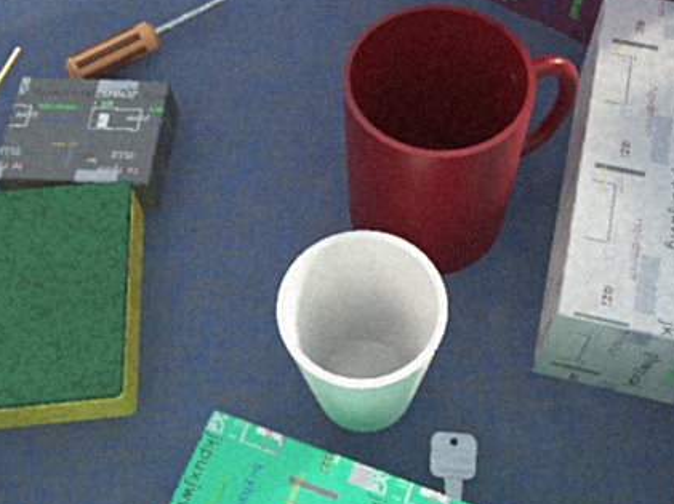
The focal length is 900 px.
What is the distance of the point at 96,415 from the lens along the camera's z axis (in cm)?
43.6

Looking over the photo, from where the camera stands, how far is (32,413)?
42.6 cm

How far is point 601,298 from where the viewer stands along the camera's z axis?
15.00 inches

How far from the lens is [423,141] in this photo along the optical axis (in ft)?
1.647

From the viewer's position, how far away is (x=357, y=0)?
55.9cm

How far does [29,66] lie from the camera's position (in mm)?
544

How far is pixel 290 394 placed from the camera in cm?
44.4

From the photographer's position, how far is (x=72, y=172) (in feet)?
1.548
